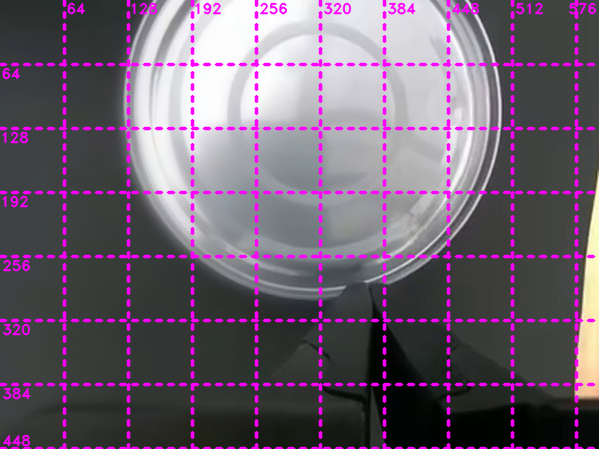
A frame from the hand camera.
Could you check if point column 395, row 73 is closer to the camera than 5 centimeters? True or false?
False.
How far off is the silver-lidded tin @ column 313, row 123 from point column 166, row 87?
4 centimeters.
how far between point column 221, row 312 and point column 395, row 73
9 centimeters.
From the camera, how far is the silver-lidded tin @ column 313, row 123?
13 centimeters.
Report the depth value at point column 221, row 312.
14 centimeters.
